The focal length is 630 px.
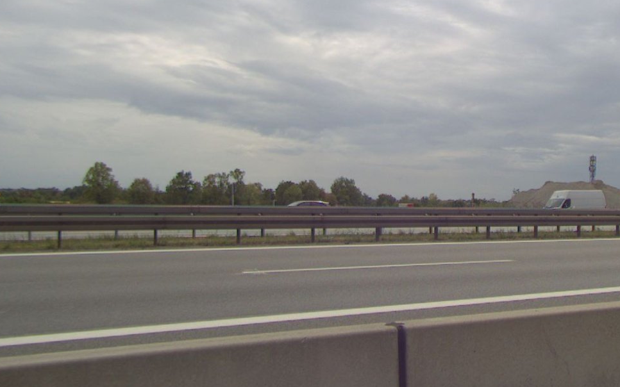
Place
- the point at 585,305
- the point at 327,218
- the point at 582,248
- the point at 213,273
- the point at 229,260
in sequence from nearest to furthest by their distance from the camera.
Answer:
the point at 585,305
the point at 213,273
the point at 229,260
the point at 582,248
the point at 327,218

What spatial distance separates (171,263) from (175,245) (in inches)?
107

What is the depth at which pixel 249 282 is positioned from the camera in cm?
940

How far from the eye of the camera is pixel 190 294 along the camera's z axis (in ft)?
27.8

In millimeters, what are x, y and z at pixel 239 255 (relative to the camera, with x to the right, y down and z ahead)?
(-1340, 1174, 12818)

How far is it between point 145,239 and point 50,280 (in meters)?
5.85

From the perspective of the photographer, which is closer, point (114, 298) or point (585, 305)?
point (585, 305)

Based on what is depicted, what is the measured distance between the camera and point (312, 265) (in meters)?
11.2

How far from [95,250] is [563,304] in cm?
933

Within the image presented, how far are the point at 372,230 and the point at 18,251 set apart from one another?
8.73 m

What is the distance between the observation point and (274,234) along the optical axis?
17575mm

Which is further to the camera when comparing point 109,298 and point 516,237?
point 516,237

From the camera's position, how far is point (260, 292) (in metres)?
8.67

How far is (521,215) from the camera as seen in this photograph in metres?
19.8

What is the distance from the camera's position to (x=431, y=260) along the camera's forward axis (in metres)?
12.3

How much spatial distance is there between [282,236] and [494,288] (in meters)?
8.87

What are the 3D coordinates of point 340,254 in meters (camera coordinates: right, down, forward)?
(0.67, 1.22, 13.38)

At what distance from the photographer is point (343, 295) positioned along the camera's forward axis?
8.39 metres

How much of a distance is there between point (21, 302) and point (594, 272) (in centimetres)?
881

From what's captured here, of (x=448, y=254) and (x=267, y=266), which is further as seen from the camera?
(x=448, y=254)

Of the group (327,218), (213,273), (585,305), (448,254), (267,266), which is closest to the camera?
(585,305)

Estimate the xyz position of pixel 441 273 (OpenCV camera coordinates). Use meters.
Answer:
(2.26, 1.32, 10.64)

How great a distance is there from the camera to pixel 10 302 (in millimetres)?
7979
